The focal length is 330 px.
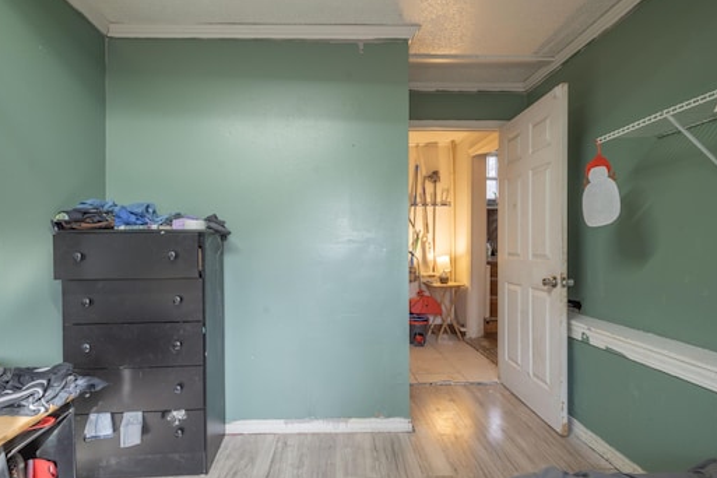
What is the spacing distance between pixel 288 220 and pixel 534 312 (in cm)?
175

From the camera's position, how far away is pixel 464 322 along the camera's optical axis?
429 cm

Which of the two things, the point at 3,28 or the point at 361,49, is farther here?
the point at 361,49

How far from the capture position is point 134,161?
1.99m

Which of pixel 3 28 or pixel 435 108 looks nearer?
pixel 3 28

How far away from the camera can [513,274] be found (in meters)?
2.55

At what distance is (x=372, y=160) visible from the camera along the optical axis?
2114mm

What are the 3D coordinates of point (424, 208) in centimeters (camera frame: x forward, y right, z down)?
(458, 88, -40)

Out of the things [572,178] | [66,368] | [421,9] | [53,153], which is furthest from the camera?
[572,178]

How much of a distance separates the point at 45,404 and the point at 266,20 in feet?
7.00

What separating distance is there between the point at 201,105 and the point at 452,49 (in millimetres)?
1700

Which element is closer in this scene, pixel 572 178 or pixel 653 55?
pixel 653 55

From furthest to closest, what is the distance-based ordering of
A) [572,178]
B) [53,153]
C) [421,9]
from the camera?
[572,178] > [421,9] > [53,153]

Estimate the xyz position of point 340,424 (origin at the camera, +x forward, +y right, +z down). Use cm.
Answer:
(205, -12, 116)

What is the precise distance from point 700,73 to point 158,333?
2701 millimetres

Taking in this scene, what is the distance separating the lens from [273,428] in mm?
2019

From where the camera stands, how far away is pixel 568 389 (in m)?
2.17

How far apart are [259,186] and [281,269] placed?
0.54 metres

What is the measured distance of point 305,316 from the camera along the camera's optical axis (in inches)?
81.5

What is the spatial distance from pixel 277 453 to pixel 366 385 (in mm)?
639

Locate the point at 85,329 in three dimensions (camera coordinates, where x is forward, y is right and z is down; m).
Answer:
(1.52, -1.33, 0.44)

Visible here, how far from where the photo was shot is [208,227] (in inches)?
68.9

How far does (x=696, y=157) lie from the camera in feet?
4.92
